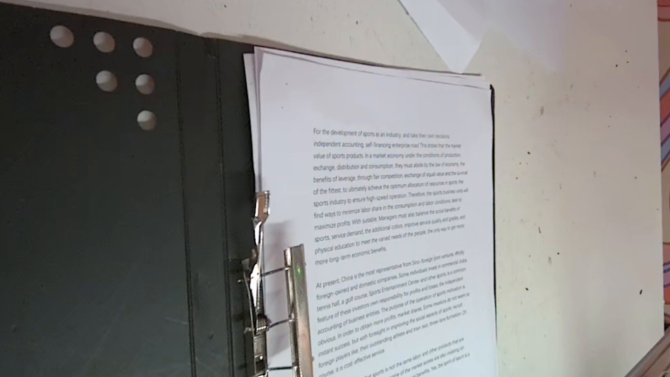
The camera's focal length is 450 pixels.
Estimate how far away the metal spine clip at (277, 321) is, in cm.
23.6
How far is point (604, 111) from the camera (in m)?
0.503
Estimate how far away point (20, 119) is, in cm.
17.4
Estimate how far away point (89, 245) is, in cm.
19.0
